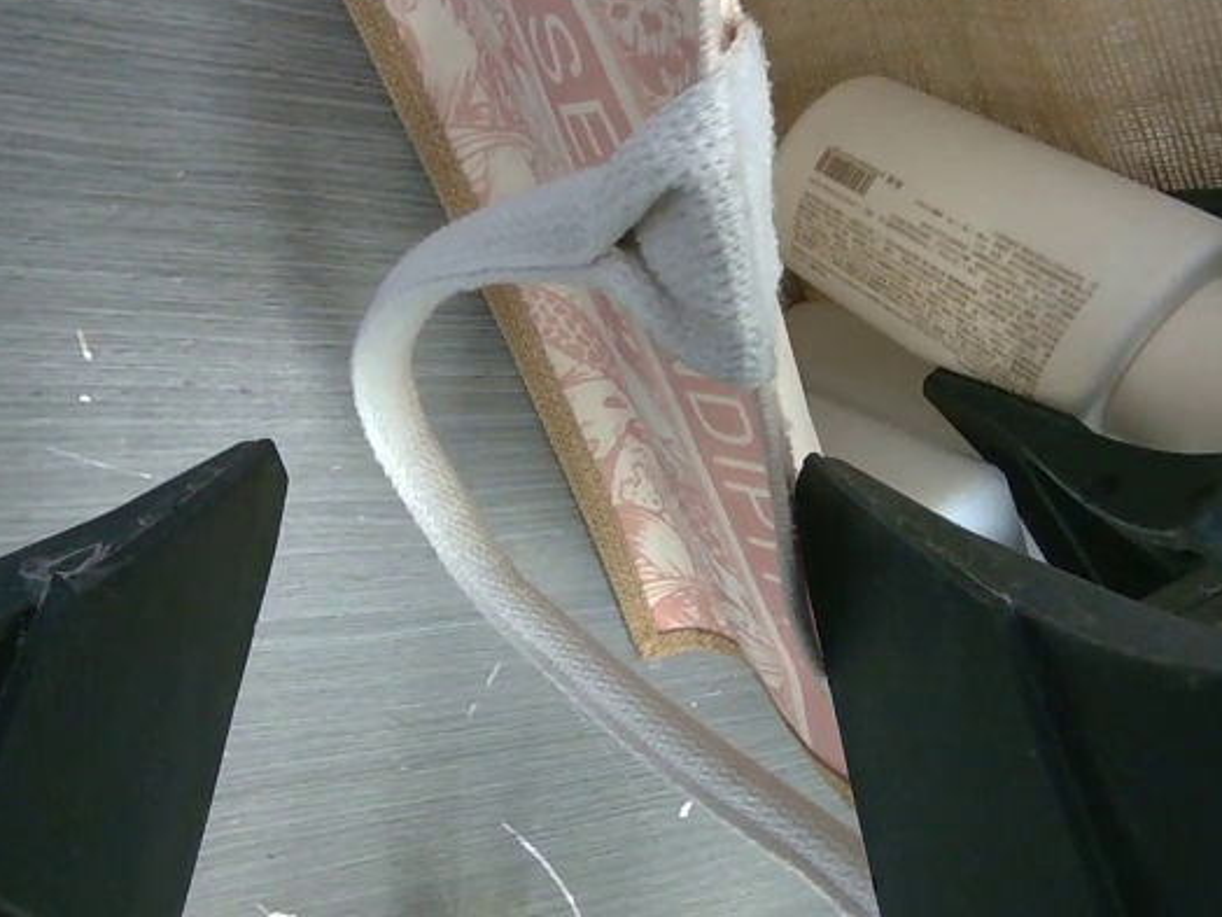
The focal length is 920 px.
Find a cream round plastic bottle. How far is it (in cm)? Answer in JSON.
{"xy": [1003, 257], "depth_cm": 23.7}
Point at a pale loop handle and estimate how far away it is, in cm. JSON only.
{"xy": [686, 183], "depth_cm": 10.6}
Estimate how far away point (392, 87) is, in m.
0.308
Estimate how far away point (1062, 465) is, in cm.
22.6
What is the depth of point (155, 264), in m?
0.295
